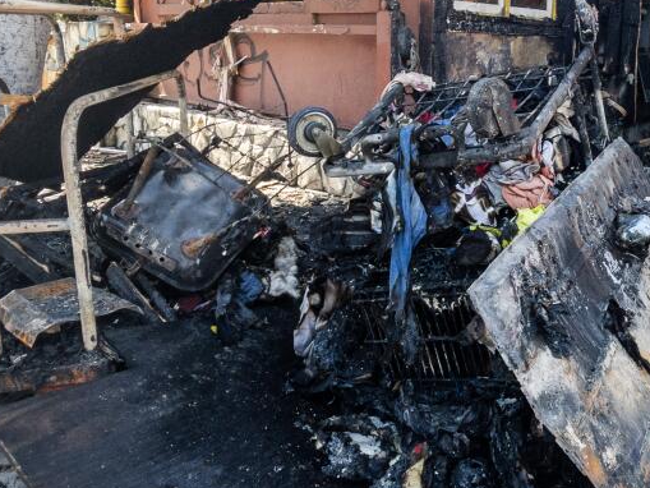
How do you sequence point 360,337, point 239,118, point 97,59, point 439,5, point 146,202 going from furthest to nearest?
point 239,118
point 439,5
point 146,202
point 360,337
point 97,59

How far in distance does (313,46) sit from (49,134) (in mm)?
3750

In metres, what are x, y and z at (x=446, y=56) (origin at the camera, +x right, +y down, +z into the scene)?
(1.21, -1.85, 5.56)

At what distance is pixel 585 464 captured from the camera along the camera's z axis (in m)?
1.72

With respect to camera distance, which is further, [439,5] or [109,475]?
[439,5]

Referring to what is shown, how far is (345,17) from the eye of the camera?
5816 millimetres

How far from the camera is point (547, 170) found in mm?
3302

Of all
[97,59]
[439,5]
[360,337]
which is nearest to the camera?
[97,59]

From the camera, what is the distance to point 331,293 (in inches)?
131

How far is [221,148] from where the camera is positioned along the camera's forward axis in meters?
7.21

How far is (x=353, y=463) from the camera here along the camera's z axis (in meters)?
2.64

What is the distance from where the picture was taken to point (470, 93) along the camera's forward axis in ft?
10.8

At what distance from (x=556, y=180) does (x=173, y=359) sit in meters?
2.33

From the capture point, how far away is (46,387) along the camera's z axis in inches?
123

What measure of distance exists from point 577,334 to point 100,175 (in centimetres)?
320

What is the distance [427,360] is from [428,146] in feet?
3.77

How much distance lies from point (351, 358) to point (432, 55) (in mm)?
3368

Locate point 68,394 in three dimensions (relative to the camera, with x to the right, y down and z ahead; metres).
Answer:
(-1.06, 0.62, 3.15)

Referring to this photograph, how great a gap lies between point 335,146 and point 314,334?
118 centimetres

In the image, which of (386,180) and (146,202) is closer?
(386,180)

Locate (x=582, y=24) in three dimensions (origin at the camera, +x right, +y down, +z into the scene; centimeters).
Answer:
(295, -250, 608)

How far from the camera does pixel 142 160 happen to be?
407 cm

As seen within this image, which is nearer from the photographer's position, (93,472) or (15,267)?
(93,472)
